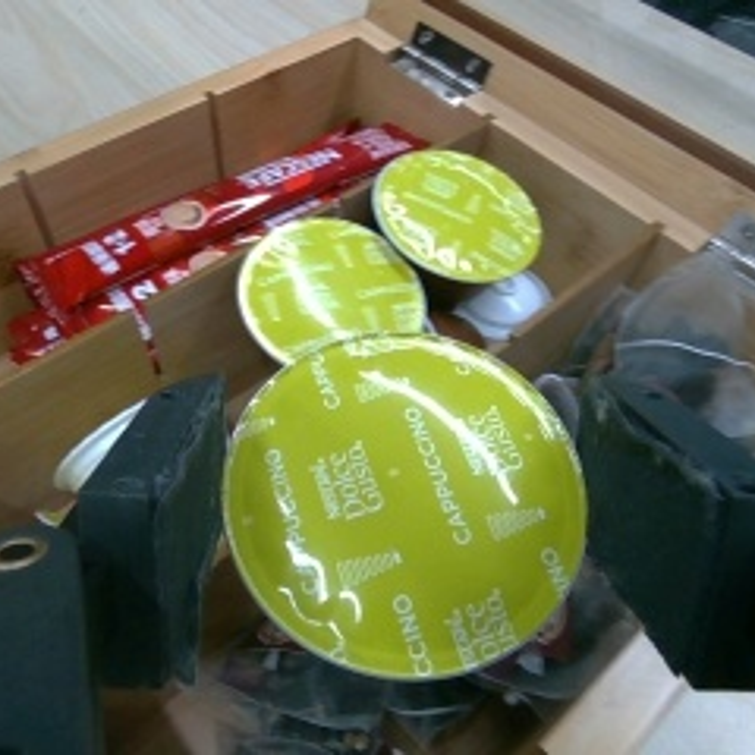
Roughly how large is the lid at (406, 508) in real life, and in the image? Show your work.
True size ≈ 4.4 cm
Edges: (228, 508), (583, 508)
Size in pixels = 583 - 228 = 355 px
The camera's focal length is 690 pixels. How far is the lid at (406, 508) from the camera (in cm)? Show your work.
Distance from the camera = focal length · true size / size in pixels = 690 · 4.4 / 355 = 8.6 cm
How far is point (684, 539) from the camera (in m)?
0.071
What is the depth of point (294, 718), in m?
0.169
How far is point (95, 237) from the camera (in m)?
0.223
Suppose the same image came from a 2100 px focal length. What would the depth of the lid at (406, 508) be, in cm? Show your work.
Distance from the camera = focal length · true size / size in pixels = 2100 · 4.4 / 355 = 26.0 cm
